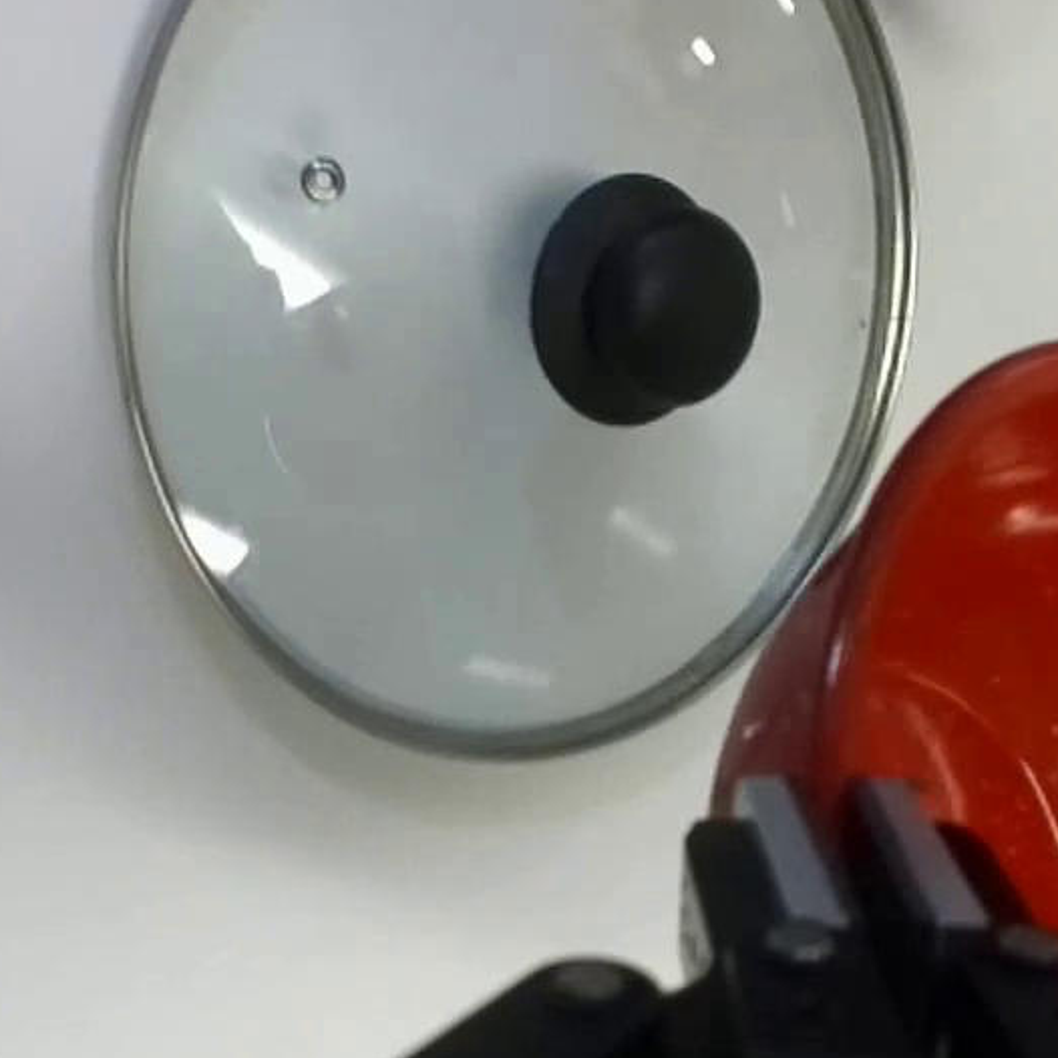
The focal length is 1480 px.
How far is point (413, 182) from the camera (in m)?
0.355
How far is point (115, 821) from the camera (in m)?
0.354
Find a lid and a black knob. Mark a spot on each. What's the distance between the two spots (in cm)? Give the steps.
Lid: pixel (517, 258), depth ≈ 37.7 cm
Black knob: pixel (642, 278), depth ≈ 34.0 cm
Offset in the image plane ≈ 3.4 cm
Depth offset = 37.7 - 34.0 = 3.7 cm
Total distance = √(offset in the image plane² + depth offset²) = √(3.4² + 3.7²) = 5.0 cm
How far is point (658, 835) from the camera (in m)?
0.464
